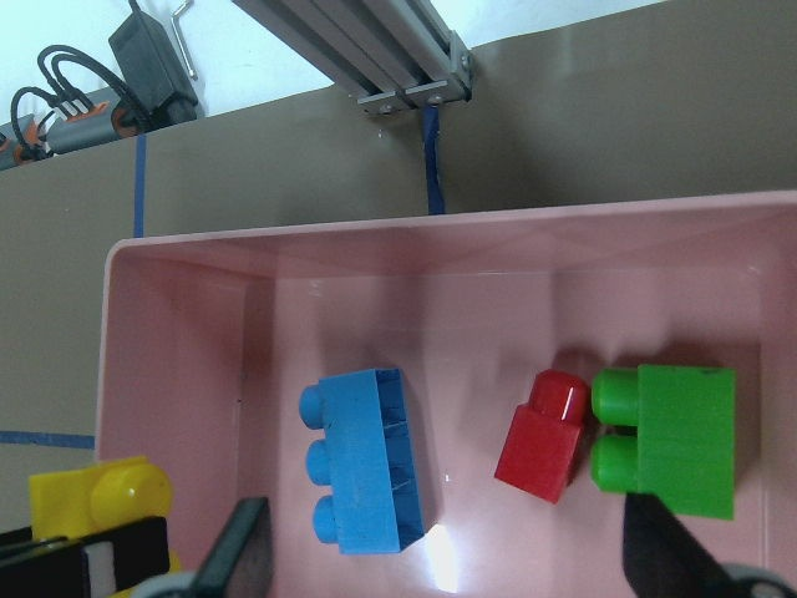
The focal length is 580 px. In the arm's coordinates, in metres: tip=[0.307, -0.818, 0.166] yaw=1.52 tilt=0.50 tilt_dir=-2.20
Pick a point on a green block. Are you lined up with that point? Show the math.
Green block: pixel (679, 408)
Spot straight below the gripper: (541, 458)
Error right in the image ≈ 0.062 m
Error up in the image ≈ 0.024 m
Image right, in the arm's axes = (cos(yaw), sin(yaw)) = (cos(1.52), sin(1.52)) = (0.051, 0.999)
Image up, in the arm's axes = (-sin(yaw), cos(yaw)) = (-0.999, 0.051)
Move = error right × image right + error up × image up = 0.062 × (0.051, 0.999) + 0.024 × (-0.999, 0.051) = (-0.021, 0.063) m
New position = tip + move = (0.307, -0.818) + (-0.021, 0.063) = (0.286, -0.755) m
Distance to move = √((-0.021)² + 0.063²) = 0.066 m
Lined up (within 0.02 m)? 0.066 ≥ 0.02, so no
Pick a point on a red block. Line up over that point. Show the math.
Red block: pixel (536, 464)
Spot straight below the gripper: (541, 458)
Error right in the image ≈ -0.002 m
Error up in the image ≈ -0.002 m
Image right, in the arm's axes = (cos(yaw), sin(yaw)) = (cos(1.52), sin(1.52)) = (0.051, 0.999)
Image up, in the arm's axes = (-sin(yaw), cos(yaw)) = (-0.999, 0.051)
Move = error right × image right + error up × image up = -0.002 × (0.051, 0.999) + (-0.002) × (-0.999, 0.051) = (0.002, -0.002) m
New position = tip + move = (0.307, -0.818) + (0.002, -0.002) = (0.309, -0.820) m
Distance to move = √(0.002² + (-0.002)²) = 0.003 m
Lined up before moving (within 0.02 m)? 0.003 < 0.02, so yes
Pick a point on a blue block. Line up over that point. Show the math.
Blue block: pixel (369, 516)
Spot straight below the gripper: (541, 458)
Error right in the image ≈ -0.090 m
Error up in the image ≈ -0.031 m
Image right, in the arm's axes = (cos(yaw), sin(yaw)) = (cos(1.52), sin(1.52)) = (0.051, 0.999)
Image up, in the arm's axes = (-sin(yaw), cos(yaw)) = (-0.999, 0.051)
Move = error right × image right + error up × image up = -0.090 × (0.051, 0.999) + (-0.031) × (-0.999, 0.051) = (0.026, -0.091) m
New position = tip + move = (0.307, -0.818) + (0.026, -0.091) = (0.333, -0.909) m
Distance to move = √(0.026² + (-0.091)²) = 0.095 m
Lined up before moving (within 0.02 m)? 0.095 ≥ 0.02, so no
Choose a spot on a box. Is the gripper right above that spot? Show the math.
Box: pixel (222, 323)
Spot straight below the gripper: (541, 458)
Error right in the image ≈ -0.197 m
Error up in the image ≈ 0.079 m
Image right, in the arm's axes = (cos(yaw), sin(yaw)) = (cos(1.52), sin(1.52)) = (0.051, 0.999)
Image up, in the arm's axes = (-sin(yaw), cos(yaw)) = (-0.999, 0.051)
Move = error right × image right + error up × image up = -0.197 × (0.051, 0.999) + 0.079 × (-0.999, 0.051) = (-0.089, -0.193) m
New position = tip + move = (0.307, -0.818) + (-0.089, -0.193) = (0.218, -1.011) m
Distance to move = √((-0.089)² + (-0.193)²) = 0.213 m
Lined up (within 0.02 m)? 0.213 ≥ 0.02, so no
